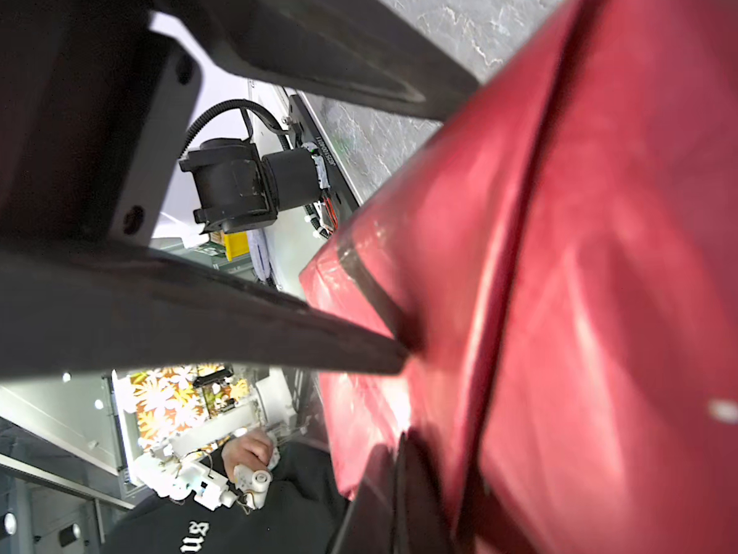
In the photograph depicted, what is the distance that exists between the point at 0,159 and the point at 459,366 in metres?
0.080

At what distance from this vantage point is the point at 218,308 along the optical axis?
6.8cm

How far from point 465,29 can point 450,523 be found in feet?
0.738

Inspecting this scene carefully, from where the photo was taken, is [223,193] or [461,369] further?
[223,193]

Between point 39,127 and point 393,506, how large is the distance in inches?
3.50

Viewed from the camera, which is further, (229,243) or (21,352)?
(229,243)

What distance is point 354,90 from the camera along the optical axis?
0.096 meters

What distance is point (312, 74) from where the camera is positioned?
100 mm

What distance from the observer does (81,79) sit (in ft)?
0.265

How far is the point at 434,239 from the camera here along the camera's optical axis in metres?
0.064

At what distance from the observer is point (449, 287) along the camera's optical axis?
63 mm

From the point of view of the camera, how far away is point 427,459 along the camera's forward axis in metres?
0.082

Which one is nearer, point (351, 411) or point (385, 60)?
point (385, 60)

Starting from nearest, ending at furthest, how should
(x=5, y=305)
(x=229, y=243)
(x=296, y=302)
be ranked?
(x=5, y=305) → (x=296, y=302) → (x=229, y=243)

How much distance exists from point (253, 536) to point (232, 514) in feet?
0.231

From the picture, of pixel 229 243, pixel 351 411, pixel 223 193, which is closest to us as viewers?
pixel 351 411

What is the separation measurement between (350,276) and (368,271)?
0.037 feet

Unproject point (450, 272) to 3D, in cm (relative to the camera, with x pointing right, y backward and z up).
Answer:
(1.2, -6.2, 0.1)

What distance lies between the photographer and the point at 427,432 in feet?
0.261

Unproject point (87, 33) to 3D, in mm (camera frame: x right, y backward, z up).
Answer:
(-53, -78, 43)

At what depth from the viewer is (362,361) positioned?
7.7 centimetres

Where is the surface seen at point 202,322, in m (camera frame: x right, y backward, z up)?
(-0.026, -0.068, -0.006)
